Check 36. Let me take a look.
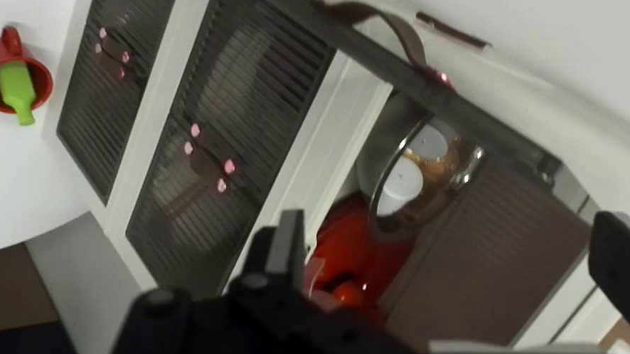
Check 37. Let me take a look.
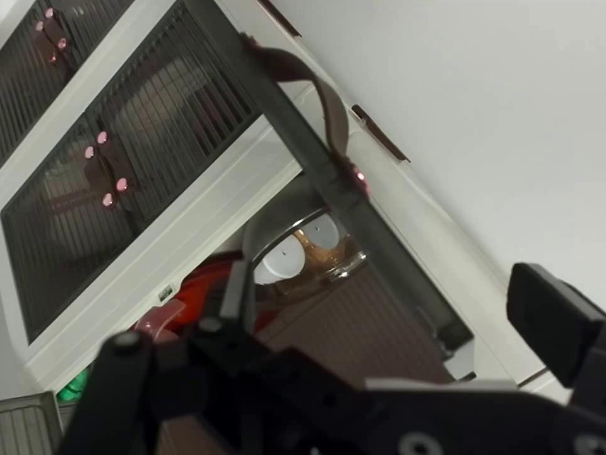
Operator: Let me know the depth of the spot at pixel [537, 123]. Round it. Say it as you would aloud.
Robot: Forty-eight centimetres
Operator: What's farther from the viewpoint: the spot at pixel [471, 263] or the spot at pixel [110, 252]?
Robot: The spot at pixel [110, 252]
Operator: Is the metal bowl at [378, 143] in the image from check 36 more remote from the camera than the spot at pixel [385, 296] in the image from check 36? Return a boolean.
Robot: False
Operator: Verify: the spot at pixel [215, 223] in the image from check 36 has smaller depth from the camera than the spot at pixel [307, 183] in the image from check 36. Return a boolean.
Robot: False
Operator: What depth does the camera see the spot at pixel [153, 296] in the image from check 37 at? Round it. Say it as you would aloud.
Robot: Forty-four centimetres
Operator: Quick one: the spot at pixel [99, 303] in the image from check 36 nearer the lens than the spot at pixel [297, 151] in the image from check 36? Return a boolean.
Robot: False
